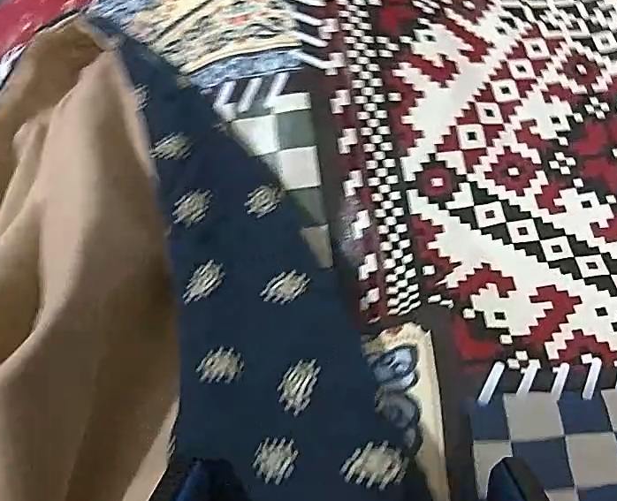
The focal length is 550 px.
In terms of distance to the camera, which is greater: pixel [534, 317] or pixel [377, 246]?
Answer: pixel [377, 246]
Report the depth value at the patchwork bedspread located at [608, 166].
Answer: roughly 17.9 cm
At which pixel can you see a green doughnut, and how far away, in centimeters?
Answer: no green doughnut visible
